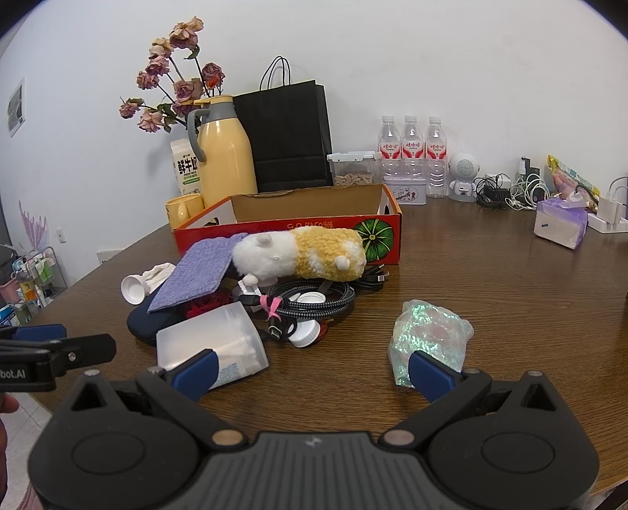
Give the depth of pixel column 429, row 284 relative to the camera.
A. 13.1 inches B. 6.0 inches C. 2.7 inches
A
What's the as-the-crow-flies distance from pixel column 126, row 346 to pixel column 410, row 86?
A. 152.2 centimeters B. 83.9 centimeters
B
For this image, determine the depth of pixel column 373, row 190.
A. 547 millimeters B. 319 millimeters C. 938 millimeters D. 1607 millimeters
A
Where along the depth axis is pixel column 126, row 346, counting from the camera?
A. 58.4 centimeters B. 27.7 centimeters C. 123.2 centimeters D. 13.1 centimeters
B
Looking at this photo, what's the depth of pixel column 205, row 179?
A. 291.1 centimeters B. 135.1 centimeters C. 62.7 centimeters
C
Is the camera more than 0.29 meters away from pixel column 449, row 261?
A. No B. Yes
B
